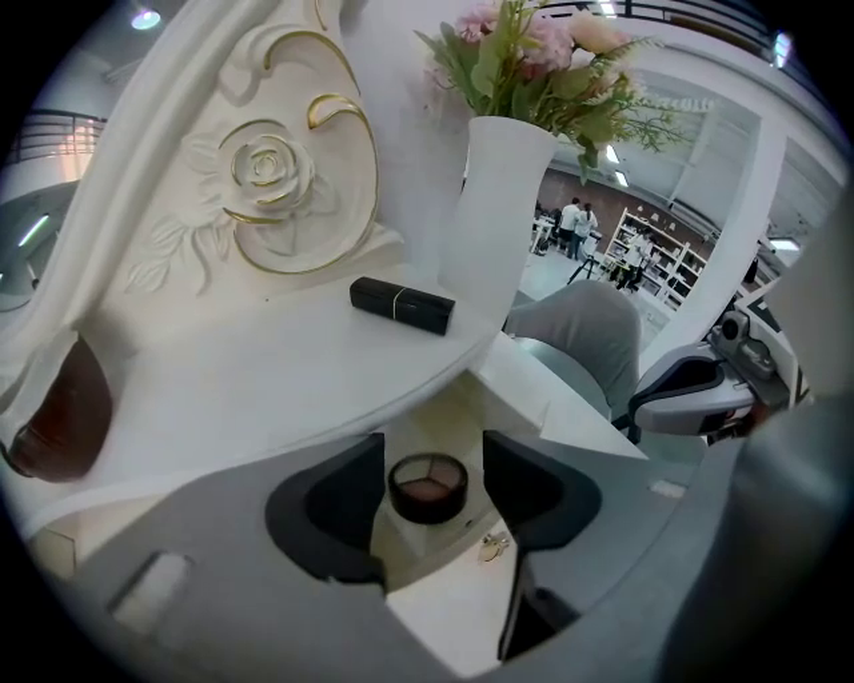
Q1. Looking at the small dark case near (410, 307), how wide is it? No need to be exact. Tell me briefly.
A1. The small dark case near (410, 307) is roughly 2cm across.

